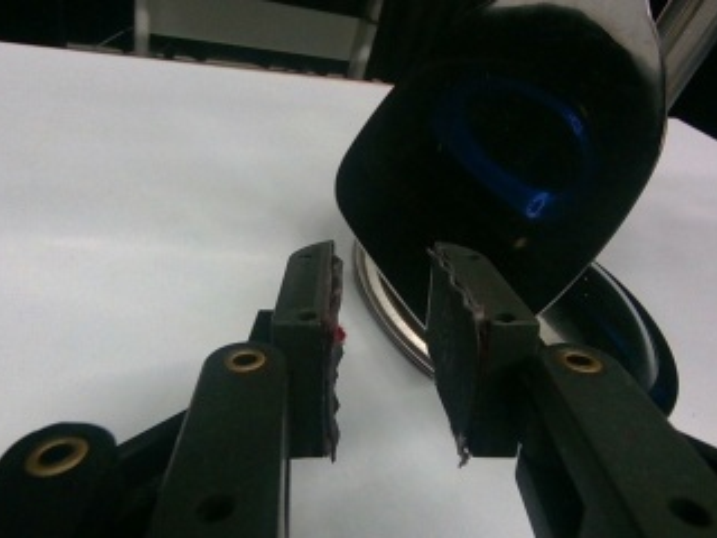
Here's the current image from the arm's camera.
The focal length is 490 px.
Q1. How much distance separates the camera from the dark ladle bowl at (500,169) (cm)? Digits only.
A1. 14.9

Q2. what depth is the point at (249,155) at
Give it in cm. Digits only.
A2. 25.4

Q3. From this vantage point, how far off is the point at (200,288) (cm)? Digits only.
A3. 17.2

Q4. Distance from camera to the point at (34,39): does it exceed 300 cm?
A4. No

